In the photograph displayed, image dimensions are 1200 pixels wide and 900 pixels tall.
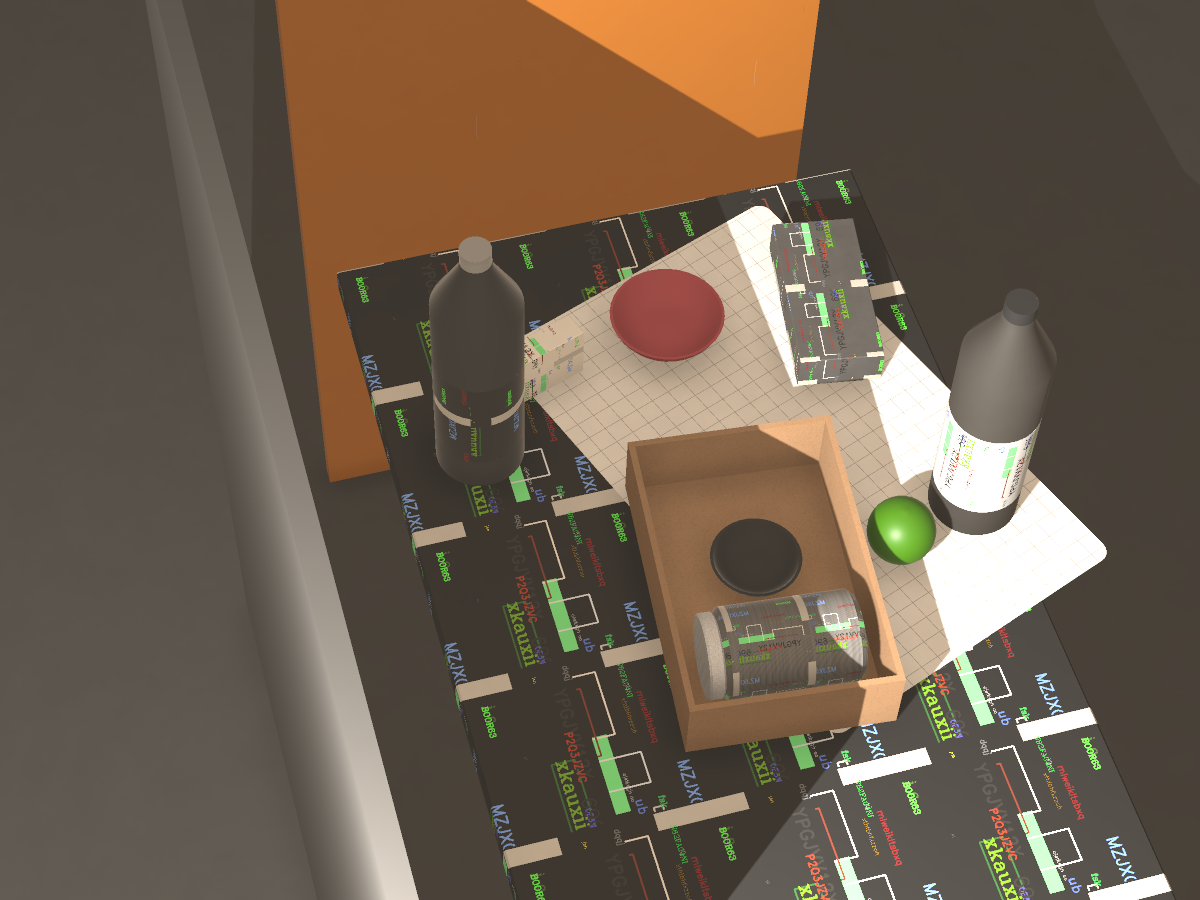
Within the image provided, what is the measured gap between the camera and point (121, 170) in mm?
3560

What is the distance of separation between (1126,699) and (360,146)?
3.765ft

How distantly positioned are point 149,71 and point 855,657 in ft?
5.739

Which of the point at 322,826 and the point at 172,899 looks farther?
the point at 172,899

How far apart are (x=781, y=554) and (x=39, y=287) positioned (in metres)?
1.371

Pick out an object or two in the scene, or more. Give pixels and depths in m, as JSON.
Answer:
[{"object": "box", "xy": [552, 355], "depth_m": 2.554}, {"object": "jar", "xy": [780, 645], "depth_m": 2.331}]

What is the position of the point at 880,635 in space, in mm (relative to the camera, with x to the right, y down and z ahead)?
(260, 172, 2376)

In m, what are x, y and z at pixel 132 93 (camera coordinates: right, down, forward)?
(-0.663, -0.506, 3.643)

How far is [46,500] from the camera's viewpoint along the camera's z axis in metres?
3.242

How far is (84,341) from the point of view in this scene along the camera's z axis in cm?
338.8

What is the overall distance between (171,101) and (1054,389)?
4.987 feet

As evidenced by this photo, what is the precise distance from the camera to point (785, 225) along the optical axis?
2675 mm

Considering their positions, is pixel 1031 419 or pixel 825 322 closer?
pixel 1031 419

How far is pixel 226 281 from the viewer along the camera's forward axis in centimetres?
196.8

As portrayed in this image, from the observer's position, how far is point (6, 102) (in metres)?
3.627

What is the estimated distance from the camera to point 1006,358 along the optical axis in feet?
7.553

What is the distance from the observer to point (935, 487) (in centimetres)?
249.5

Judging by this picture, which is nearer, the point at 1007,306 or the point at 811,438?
the point at 1007,306
